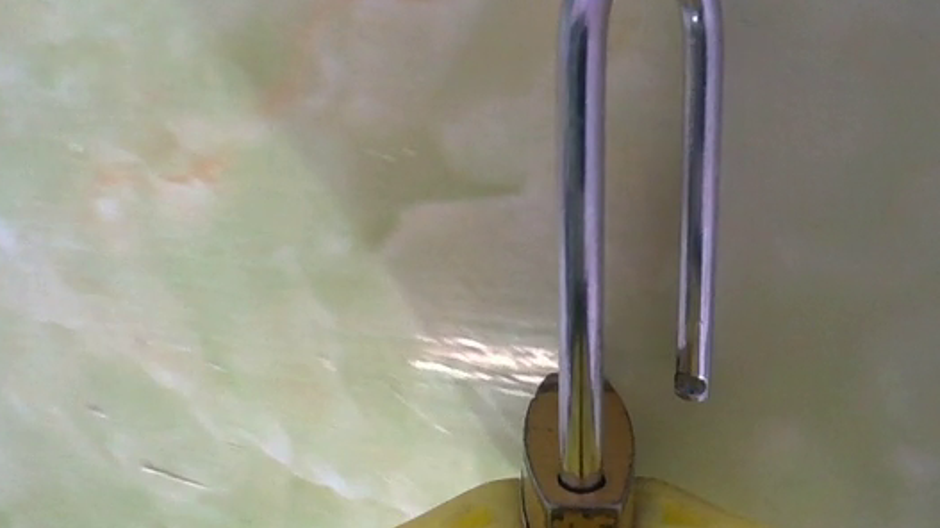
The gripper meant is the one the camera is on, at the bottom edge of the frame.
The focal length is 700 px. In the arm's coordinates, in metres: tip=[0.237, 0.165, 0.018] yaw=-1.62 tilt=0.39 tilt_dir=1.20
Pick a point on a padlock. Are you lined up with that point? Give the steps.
Padlock: pixel (585, 523)
Going straight down, the gripper lands at: (576, 519)
Offset right in the image ≈ 0.006 m
Offset up in the image ≈ 0.011 m
Image right, in the arm's axes = (cos(yaw), sin(yaw)) = (cos(-1.62), sin(-1.62)) = (-0.049, -0.999)
Image up, in the arm's axes = (-sin(yaw), cos(yaw)) = (0.999, -0.049)
Move = offset right × image right + offset up × image up = 0.006 × (-0.049, -0.999) + 0.011 × (0.999, -0.049) = (0.011, -0.007) m
Target = tip + move = (0.237, 0.165) + (0.011, -0.007) = (0.248, 0.158) m
Length of the move = √(0.011² + (-0.007)²) = 0.013 m
Lined up (within 0.02 m)? 0.013 < 0.02, so yes
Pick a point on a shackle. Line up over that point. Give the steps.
Shackle: pixel (584, 140)
Going straight down, the gripper lands at: (576, 519)
Offset right in the image ≈ 0.003 m
Offset up in the image ≈ 0.051 m
Image right, in the arm's axes = (cos(yaw), sin(yaw)) = (cos(-1.62), sin(-1.62)) = (-0.049, -0.999)
Image up, in the arm's axes = (-sin(yaw), cos(yaw)) = (0.999, -0.049)
Move = offset right × image right + offset up × image up = 0.003 × (-0.049, -0.999) + 0.051 × (0.999, -0.049) = (0.051, -0.005) m
Target = tip + move = (0.237, 0.165) + (0.051, -0.005) = (0.288, 0.160) m
Length of the move = √(0.051² + (-0.005)²) = 0.051 m
Lined up already (within 0.02 m)? 0.051 ≥ 0.02, so no
